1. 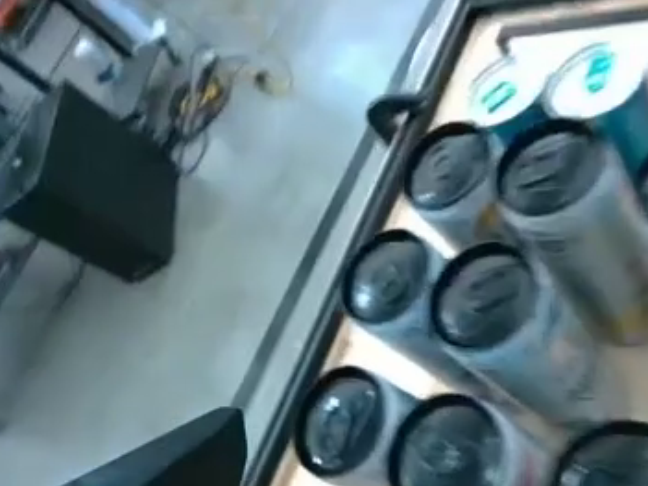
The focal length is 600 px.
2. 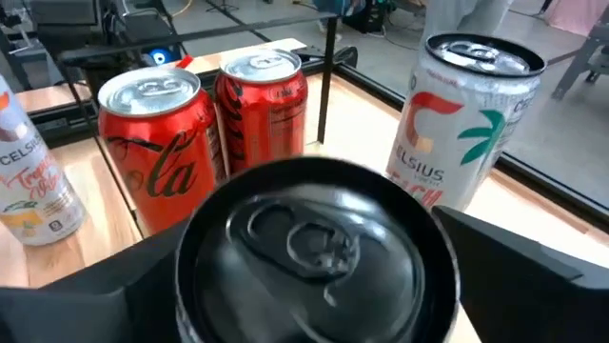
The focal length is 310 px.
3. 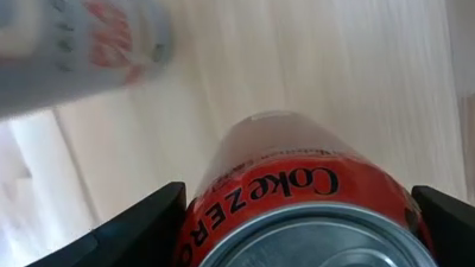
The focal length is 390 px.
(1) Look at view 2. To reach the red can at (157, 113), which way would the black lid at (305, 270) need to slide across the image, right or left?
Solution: Left.
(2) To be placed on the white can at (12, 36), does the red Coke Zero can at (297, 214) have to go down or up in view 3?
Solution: Up.
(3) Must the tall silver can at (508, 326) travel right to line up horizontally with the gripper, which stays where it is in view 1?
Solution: No.
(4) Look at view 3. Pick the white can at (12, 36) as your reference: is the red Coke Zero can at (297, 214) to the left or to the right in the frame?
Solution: Right.
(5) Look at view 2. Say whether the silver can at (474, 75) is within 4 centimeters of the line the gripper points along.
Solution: No.
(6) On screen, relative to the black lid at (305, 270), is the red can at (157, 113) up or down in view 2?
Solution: Up.
